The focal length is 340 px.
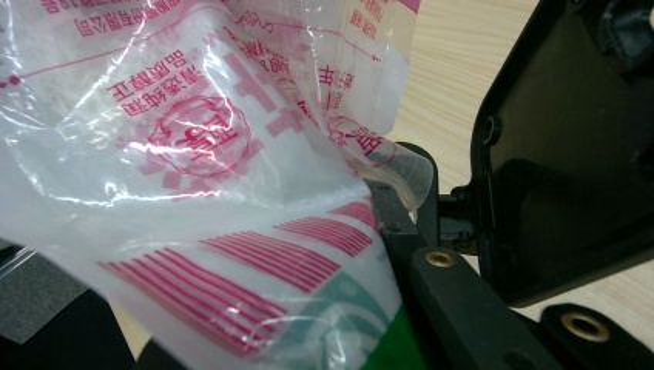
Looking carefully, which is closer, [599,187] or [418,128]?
[599,187]

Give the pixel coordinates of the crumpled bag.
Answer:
[201,154]

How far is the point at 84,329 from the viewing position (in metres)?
0.295

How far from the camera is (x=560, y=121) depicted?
0.250ft

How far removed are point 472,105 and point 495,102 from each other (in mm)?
157

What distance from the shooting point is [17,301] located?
1031 mm

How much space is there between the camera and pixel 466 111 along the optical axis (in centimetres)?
25.4

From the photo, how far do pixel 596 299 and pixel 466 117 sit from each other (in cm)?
14.0

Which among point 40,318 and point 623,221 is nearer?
point 623,221

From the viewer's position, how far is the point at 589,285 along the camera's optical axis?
17.3 centimetres

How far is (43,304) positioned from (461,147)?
128.2 centimetres

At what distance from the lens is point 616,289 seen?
17.0 cm

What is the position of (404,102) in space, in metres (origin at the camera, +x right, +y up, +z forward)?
(0.064, 0.067, 0.273)

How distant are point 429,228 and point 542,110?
1.69 inches

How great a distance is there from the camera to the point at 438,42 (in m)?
0.305

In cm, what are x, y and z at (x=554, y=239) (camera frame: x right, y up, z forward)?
(5.0, -1.2, 7.3)

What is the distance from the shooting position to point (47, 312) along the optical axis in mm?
988

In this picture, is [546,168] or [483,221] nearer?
[546,168]
